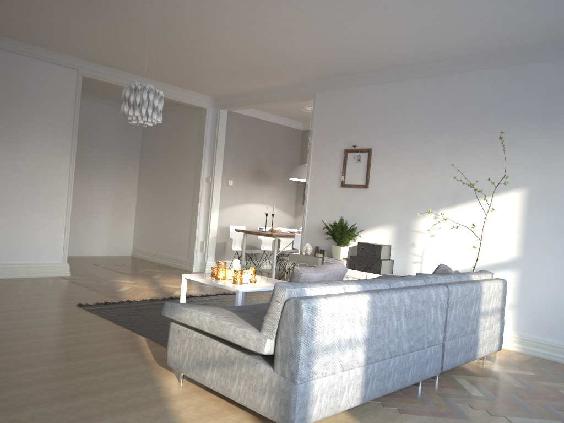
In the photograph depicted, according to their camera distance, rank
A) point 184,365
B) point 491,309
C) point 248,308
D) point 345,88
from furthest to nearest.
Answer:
point 345,88 → point 491,309 → point 248,308 → point 184,365

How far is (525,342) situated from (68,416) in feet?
12.6

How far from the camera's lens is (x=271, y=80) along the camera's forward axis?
6.39m

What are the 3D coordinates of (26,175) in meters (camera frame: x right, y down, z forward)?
(-3.11, -0.53, 5.94)

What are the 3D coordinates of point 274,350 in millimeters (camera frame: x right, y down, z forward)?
(-36, 631, 2358)

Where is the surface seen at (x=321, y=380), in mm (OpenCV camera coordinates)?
(190, 779, 2355)

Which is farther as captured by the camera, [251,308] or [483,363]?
[483,363]

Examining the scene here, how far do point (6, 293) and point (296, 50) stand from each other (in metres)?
3.91

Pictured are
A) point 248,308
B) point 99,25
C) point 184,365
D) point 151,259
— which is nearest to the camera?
point 184,365

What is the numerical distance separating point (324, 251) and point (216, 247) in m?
2.66

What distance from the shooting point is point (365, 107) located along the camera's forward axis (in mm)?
5801

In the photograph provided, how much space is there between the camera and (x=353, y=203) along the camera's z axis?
586cm

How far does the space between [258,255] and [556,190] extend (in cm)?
539

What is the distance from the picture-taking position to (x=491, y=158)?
4.75m

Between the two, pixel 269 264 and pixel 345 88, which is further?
pixel 269 264

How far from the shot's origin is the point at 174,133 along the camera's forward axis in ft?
27.5

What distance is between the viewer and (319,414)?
7.74 feet

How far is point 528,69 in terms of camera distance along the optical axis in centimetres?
455

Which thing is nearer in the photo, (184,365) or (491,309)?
(184,365)

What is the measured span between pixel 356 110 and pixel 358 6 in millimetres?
2030

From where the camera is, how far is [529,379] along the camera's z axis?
12.0 ft

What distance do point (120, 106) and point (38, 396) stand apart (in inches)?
278

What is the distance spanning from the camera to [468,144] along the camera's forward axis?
16.1 feet
